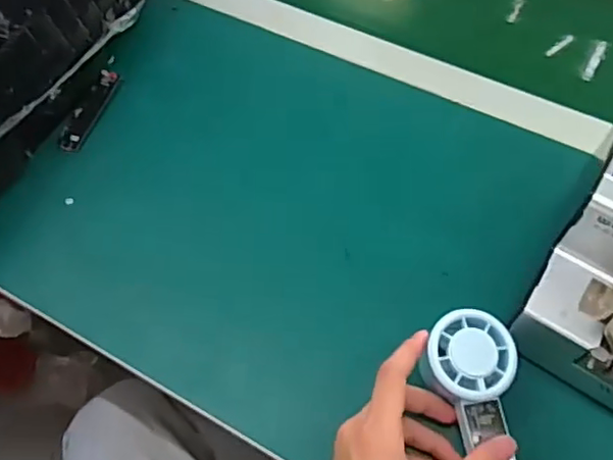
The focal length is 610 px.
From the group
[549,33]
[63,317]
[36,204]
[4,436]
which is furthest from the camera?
[4,436]

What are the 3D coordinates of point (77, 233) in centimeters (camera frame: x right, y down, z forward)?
(-19.5, 0.1, 52.1)

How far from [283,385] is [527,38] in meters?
0.421

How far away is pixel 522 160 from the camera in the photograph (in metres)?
0.522

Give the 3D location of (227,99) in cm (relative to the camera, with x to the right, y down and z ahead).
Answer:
(-7.9, -13.3, 60.0)

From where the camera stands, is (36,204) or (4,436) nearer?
(36,204)

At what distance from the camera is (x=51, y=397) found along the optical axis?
1.190 m

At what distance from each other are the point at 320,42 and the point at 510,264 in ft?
0.972

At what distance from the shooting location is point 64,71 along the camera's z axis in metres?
0.551

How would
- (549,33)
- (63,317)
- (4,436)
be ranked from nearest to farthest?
1. (63,317)
2. (549,33)
3. (4,436)

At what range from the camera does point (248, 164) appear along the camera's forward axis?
0.575 metres

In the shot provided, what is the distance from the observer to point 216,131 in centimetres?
58.7

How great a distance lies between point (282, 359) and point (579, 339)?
0.220 meters

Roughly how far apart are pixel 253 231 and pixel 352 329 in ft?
0.398

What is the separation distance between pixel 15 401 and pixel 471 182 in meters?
0.991

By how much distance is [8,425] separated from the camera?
3.785 ft

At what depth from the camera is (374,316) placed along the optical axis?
500 mm

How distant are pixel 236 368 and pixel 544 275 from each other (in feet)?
0.791

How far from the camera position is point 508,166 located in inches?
20.71

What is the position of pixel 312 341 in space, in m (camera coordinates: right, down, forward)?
(0.005, 0.087, 0.498)

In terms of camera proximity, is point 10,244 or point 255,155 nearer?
point 10,244

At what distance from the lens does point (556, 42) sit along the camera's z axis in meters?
0.598

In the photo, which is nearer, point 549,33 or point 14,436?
point 549,33
